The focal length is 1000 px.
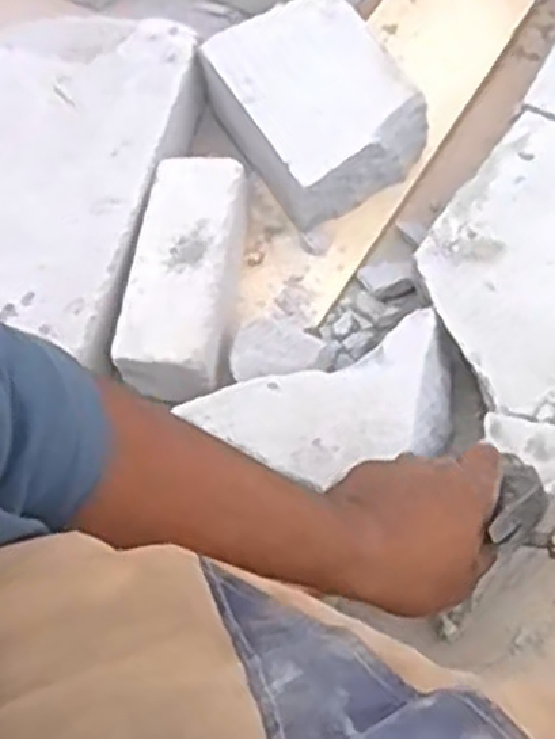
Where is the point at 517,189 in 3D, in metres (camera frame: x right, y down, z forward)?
(0.198, -0.147, 0.821)

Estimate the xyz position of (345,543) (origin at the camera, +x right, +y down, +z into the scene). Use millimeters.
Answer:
(34, 88, 497)

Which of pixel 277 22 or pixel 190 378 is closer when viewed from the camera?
pixel 190 378

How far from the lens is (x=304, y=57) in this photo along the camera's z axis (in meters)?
0.900

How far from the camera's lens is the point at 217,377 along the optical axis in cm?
77.5

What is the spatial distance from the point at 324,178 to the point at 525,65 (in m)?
0.289

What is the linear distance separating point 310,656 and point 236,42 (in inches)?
29.58

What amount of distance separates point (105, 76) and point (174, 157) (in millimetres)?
105

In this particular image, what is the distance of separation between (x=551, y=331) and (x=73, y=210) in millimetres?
396

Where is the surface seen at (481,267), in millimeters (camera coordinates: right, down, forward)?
(160, -79, 782)

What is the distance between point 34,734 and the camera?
236 mm

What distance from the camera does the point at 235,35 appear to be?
35.93 inches

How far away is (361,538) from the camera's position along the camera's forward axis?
505mm

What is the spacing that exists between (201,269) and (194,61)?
220mm

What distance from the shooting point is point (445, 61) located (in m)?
0.980

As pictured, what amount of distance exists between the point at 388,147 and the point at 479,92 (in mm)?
154

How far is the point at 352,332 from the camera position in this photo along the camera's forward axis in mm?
833

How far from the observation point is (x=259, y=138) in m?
0.871

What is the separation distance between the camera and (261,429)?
0.725 meters
